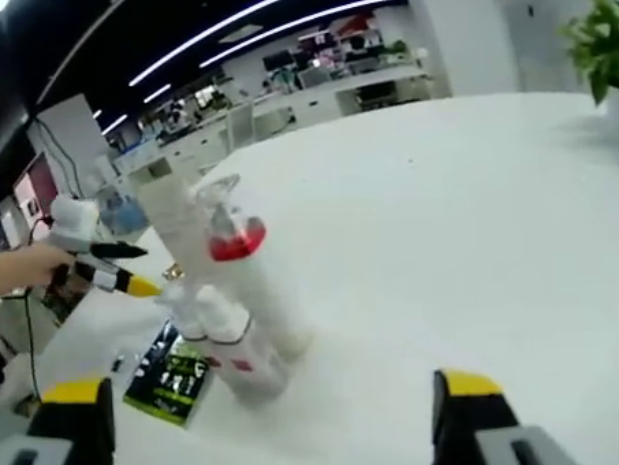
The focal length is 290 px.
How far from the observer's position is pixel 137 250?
41.8 centimetres

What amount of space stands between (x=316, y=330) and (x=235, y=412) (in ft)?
0.359

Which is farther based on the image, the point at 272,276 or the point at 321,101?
the point at 321,101

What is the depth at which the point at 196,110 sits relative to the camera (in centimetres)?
481.2

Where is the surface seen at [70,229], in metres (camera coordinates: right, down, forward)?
(-0.318, -0.010, 0.287)

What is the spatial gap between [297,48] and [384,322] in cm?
532.1

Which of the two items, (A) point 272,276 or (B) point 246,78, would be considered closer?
(A) point 272,276

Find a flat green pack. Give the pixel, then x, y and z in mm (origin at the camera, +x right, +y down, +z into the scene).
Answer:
[170,384], at (-144, 162, 247)

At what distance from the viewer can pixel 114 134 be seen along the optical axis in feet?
14.170

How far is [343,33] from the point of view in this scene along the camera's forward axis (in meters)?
4.436

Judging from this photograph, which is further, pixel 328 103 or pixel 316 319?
pixel 328 103

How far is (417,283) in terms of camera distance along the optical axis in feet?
0.900

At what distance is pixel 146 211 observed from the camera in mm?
207

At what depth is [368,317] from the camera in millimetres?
260

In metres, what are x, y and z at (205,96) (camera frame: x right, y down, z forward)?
(-1.901, -2.650, 4.799)

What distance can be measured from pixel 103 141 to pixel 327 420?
16.585ft

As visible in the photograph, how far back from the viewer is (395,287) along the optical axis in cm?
28.0

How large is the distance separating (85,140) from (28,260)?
4.627 meters
